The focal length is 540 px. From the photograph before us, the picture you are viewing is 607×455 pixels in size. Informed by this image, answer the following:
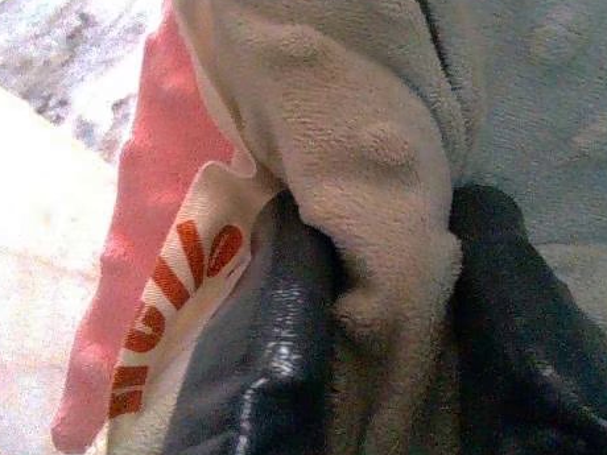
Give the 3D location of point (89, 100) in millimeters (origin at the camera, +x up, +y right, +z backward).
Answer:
(114, -190, -494)

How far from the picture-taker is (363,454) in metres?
0.07

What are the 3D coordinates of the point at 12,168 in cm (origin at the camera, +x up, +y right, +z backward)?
(5.1, -24.3, -47.3)

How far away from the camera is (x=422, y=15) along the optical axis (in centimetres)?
7.8

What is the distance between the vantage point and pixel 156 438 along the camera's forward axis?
0.08m

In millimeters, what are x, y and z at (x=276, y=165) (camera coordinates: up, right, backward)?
(10, -4, -85)

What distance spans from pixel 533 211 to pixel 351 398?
0.167ft

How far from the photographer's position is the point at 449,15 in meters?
0.08

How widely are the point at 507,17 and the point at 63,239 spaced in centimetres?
44.4

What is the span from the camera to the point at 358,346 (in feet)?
0.23

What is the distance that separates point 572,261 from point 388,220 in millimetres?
49

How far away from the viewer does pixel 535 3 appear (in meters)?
0.08

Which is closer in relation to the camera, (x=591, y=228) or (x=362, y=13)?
(x=362, y=13)

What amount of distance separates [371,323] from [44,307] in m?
0.44

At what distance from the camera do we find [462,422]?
70 mm

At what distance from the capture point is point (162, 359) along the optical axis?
0.353 feet

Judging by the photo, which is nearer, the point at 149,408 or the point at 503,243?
the point at 503,243

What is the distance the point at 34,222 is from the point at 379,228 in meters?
0.46

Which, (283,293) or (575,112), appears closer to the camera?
(283,293)

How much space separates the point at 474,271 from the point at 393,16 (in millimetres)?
38

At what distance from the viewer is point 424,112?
0.08 metres
